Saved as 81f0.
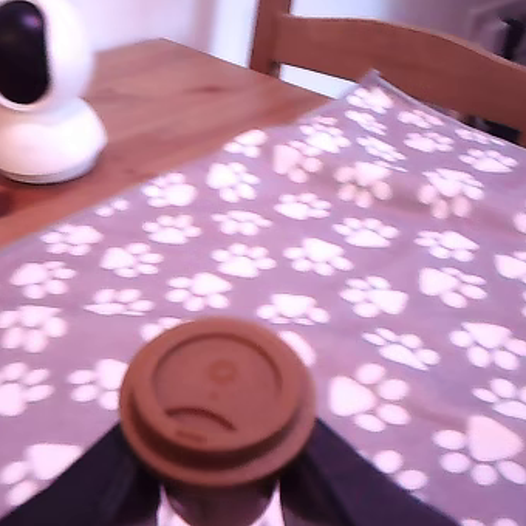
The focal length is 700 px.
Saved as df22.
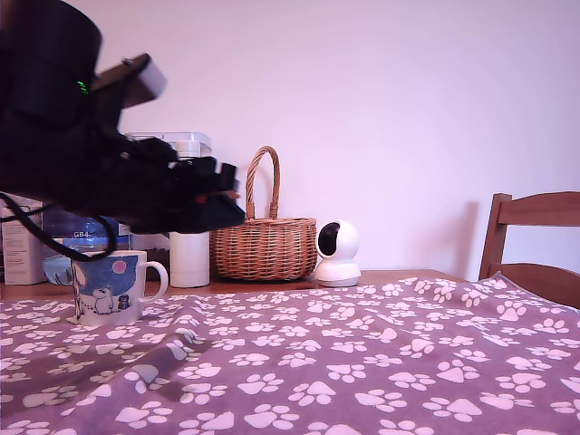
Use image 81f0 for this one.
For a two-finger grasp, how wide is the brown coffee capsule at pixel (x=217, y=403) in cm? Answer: 3.0 cm.
